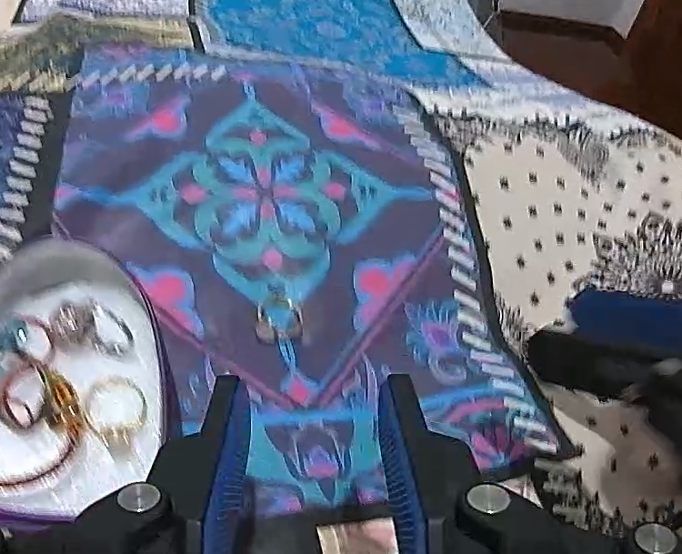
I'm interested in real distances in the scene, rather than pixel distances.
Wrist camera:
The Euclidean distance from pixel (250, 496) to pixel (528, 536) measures 4.7 inches.
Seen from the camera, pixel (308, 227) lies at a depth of 9.5 inches.
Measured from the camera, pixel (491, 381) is 9.1 inches away.
